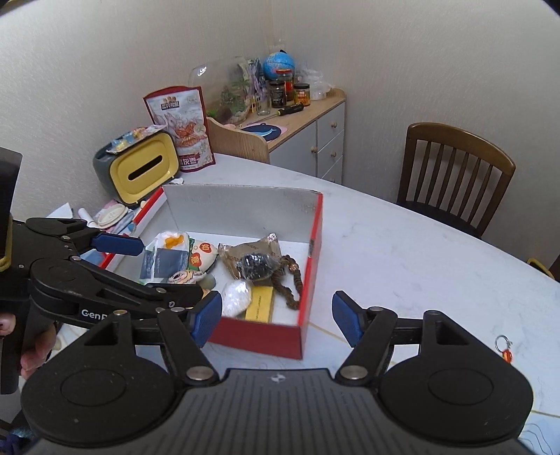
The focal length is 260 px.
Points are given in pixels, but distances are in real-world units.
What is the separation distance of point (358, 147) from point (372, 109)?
0.682 ft

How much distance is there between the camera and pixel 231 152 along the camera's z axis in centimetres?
72.4

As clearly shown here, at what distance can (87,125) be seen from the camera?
0.519 meters

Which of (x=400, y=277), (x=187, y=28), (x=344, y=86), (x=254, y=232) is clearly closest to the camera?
(x=400, y=277)

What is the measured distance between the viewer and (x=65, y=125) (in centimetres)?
46.2

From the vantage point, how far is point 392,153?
107.1 centimetres

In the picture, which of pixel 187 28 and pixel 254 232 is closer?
pixel 254 232

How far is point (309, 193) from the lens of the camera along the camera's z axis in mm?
381

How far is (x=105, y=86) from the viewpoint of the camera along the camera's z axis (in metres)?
0.514

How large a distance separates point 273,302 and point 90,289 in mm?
272

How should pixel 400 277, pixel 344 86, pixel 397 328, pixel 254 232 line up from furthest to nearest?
pixel 344 86, pixel 254 232, pixel 400 277, pixel 397 328

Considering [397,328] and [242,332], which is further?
[242,332]

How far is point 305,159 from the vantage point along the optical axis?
0.872m

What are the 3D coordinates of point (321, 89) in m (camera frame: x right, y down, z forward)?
(0.184, -0.595, 0.951)

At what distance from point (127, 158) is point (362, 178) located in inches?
42.21

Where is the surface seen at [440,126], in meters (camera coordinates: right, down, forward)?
(0.603, -0.396, 0.773)

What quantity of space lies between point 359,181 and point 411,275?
3.168 feet

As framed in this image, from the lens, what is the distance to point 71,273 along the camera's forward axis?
11.9 cm

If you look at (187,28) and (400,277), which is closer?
(400,277)

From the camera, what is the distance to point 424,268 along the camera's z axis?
1.288 feet

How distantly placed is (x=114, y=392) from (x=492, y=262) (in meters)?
0.561

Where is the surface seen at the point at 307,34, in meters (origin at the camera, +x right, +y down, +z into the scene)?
(0.134, -0.869, 0.892)

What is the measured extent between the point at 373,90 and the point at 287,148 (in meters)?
0.538
